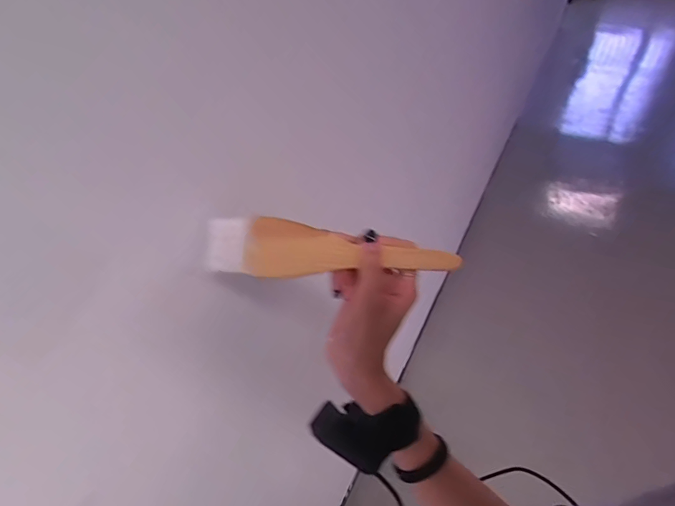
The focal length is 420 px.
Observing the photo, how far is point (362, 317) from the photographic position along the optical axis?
1.107 ft

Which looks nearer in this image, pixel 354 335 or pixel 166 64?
pixel 354 335

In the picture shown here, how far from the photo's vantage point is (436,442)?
1.166ft

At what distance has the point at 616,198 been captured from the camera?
239.1cm

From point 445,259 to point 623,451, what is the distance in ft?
5.998

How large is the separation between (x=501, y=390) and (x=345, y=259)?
157.4cm

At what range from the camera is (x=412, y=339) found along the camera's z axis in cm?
166.2

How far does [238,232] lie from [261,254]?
0.083 feet

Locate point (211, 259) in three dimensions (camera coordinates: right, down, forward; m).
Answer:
(-0.102, 0.005, 0.336)

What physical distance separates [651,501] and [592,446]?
1.727 m

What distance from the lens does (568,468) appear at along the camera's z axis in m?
1.596

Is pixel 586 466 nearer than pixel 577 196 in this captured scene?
Yes

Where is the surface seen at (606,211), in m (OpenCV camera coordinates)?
(1.472, -0.225, 2.277)

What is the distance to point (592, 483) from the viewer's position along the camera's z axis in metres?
1.604

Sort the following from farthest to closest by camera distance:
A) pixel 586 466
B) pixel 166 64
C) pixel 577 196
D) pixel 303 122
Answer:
pixel 577 196 > pixel 586 466 > pixel 303 122 > pixel 166 64

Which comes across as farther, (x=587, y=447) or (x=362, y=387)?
(x=587, y=447)

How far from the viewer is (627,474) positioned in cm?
161.8

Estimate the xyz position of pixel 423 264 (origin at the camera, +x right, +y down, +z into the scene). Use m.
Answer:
(0.070, 0.010, 0.337)

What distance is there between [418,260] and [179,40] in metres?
0.457

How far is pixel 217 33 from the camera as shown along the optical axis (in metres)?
0.529

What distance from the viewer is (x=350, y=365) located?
0.343m

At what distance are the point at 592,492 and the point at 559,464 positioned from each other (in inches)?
5.52

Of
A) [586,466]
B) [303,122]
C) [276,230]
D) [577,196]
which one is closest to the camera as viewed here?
[276,230]
